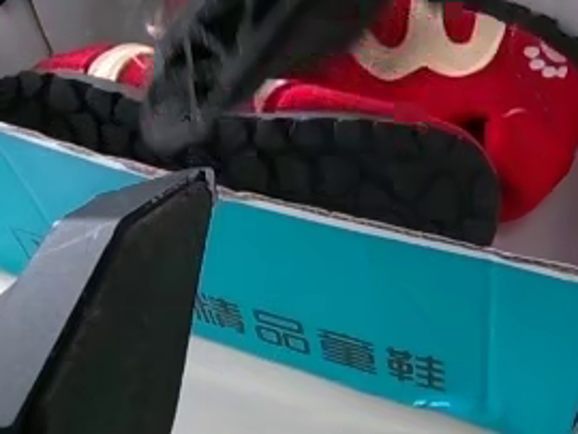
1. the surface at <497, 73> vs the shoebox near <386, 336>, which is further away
The surface at <497, 73>
